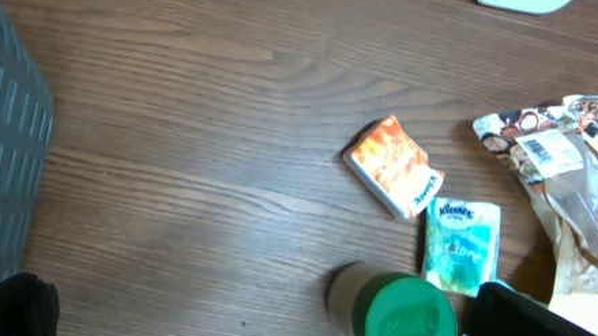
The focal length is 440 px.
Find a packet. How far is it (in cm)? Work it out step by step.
Position in the image: (463, 225)
Edge pixels: (456, 291), (466, 203)
Apparent size = sqrt((466 - 456)^2 + (291 - 203)^2) = 89 px
Real size ≈ 7.1 cm
Depth = focal length * real size / apparent size = 440 * 7.1 / 89 = 35.1 cm
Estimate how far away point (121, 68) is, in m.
0.376
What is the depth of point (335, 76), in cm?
40.2
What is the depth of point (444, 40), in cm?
42.3
